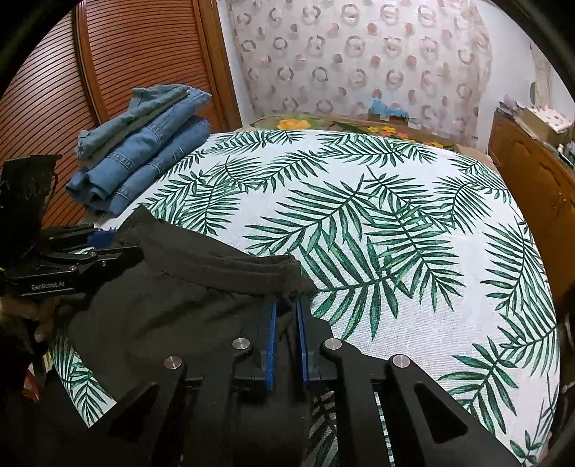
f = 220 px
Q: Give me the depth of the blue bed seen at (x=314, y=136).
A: This photo doesn't show any blue bed.
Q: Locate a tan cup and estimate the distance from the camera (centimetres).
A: I don't see a tan cup.
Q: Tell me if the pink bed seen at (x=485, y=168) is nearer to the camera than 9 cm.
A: I can't find the pink bed in this picture.
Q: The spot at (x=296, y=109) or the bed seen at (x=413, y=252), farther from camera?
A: the spot at (x=296, y=109)
